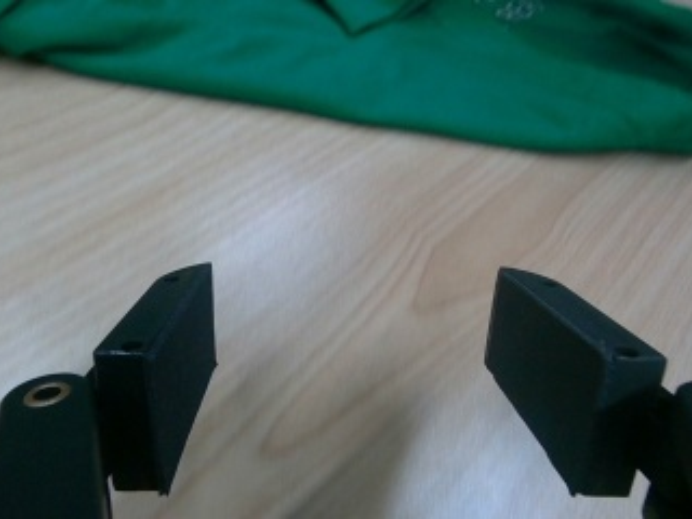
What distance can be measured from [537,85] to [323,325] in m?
0.16

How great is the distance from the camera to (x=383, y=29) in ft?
0.70

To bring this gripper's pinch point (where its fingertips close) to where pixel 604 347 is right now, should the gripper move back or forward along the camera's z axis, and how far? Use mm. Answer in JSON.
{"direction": "back", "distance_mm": 44}

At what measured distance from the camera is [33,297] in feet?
0.37

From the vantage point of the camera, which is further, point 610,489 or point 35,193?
point 35,193

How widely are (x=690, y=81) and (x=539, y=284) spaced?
0.744ft

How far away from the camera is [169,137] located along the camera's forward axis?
0.497 ft

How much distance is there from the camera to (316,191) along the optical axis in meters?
0.15

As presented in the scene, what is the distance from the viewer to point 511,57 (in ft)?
0.74

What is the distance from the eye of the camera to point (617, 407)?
68 mm

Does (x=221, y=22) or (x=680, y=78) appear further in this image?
(x=680, y=78)

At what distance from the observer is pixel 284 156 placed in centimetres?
15.8

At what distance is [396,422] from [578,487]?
0.05 m

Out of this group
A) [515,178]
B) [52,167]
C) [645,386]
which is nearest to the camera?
[645,386]

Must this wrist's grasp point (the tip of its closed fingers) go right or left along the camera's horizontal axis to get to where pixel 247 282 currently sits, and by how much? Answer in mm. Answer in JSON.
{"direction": "left", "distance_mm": 28}

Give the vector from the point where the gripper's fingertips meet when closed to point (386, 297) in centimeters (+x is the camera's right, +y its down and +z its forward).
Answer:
(1.1, 0.4, 2.3)

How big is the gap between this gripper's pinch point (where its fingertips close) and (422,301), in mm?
34

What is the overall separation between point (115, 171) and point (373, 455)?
0.361 feet

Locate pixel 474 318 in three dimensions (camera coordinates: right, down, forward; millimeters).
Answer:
(37, 17, 139)

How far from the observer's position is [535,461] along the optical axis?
120mm

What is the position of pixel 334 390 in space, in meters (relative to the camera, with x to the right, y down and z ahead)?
(-0.003, 0.033, 0.117)

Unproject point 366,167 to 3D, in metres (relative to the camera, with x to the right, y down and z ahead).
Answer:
(0.007, -0.032, 0.164)

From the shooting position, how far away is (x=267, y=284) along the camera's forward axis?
0.425ft

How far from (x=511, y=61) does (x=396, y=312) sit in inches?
5.97

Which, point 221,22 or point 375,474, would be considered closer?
point 375,474

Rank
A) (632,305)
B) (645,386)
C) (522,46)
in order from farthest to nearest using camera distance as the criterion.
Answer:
1. (522,46)
2. (632,305)
3. (645,386)

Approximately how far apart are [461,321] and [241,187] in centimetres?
7.8
